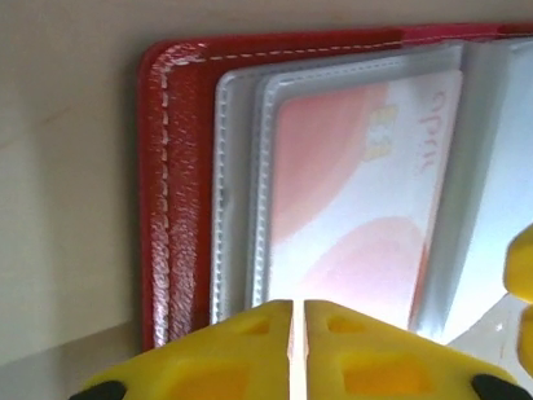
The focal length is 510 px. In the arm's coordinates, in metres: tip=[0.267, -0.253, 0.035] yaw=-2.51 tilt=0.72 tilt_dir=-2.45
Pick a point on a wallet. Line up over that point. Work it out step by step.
Wallet: at (230, 105)
Spot straight below the gripper: (270, 303)
Gap right in the image ≈ -0.004 m
Gap up in the image ≈ 0.042 m
Image right, in the arm's axes = (cos(yaw), sin(yaw)) = (cos(-2.51), sin(-2.51)) = (-0.807, -0.590)
Image up, in the arm's axes = (-sin(yaw), cos(yaw)) = (0.590, -0.807)
Move = gap right × image right + gap up × image up = -0.004 × (-0.807, -0.590) + 0.042 × (0.590, -0.807) = (0.028, -0.032) m
Target = tip + move = (0.267, -0.253) + (0.028, -0.032) = (0.295, -0.285) m
Length of the move = √(0.028² + (-0.032)²) = 0.043 m
Lined up before the move (within 0.02 m)? 0.043 ≥ 0.02, so no
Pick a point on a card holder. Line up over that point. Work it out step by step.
Card holder: at (181, 73)
Spot straight below the gripper: (270, 303)
Gap right in the image ≈ -0.011 m
Gap up in the image ≈ 0.048 m
Image right, in the arm's axes = (cos(yaw), sin(yaw)) = (cos(-2.51), sin(-2.51)) = (-0.807, -0.590)
Image up, in the arm's axes = (-sin(yaw), cos(yaw)) = (0.590, -0.807)
Move = gap right × image right + gap up × image up = -0.011 × (-0.807, -0.590) + 0.048 × (0.590, -0.807) = (0.037, -0.032) m
Target = tip + move = (0.267, -0.253) + (0.037, -0.032) = (0.304, -0.285) m
Length of the move = √(0.037² + (-0.032)²) = 0.049 m
Lined up before the move (within 0.02 m)? 0.049 ≥ 0.02, so no
